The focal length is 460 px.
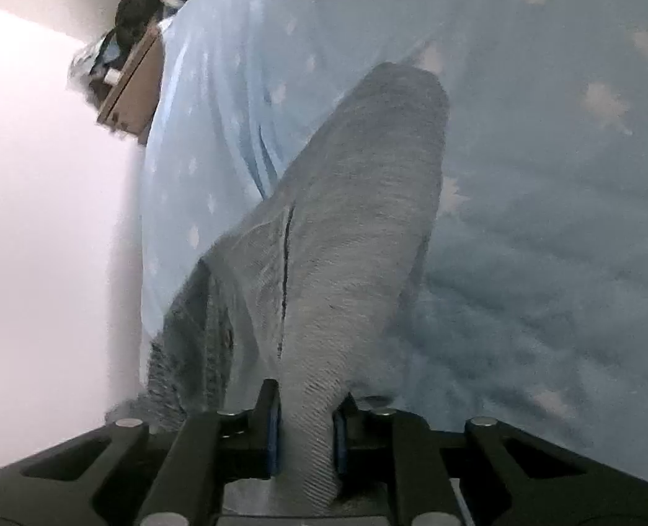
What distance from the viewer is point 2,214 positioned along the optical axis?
98.2 cm

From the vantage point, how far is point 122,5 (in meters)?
1.235

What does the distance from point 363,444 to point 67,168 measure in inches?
55.12

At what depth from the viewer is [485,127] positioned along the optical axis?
0.324 m

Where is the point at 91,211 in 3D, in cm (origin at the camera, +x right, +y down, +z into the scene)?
(-66.8, -15.5, 120.4)

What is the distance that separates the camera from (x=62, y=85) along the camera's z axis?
1.331m

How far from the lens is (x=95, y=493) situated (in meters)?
0.061

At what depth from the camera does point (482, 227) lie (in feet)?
1.002

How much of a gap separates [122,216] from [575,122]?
50.24 inches

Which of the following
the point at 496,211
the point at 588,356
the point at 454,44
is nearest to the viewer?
the point at 588,356

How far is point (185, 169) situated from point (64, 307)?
1.895ft

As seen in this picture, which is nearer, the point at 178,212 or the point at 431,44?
the point at 431,44

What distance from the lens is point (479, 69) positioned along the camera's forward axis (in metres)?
0.341

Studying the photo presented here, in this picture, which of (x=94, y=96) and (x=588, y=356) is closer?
(x=588, y=356)

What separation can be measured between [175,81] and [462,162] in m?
0.786

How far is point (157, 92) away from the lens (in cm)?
133.6

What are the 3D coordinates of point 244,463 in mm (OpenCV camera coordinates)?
(-16, 41, 87)

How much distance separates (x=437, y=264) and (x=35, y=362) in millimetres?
958

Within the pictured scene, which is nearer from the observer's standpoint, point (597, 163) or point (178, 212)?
point (597, 163)

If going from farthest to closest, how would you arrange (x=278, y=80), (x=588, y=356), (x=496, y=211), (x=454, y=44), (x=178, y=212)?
1. (x=178, y=212)
2. (x=278, y=80)
3. (x=454, y=44)
4. (x=496, y=211)
5. (x=588, y=356)

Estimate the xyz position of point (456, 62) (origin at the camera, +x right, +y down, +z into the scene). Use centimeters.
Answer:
(11.5, -17.3, 36.1)

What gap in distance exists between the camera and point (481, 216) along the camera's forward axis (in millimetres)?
308

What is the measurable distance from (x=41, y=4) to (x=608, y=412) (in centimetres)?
194.4
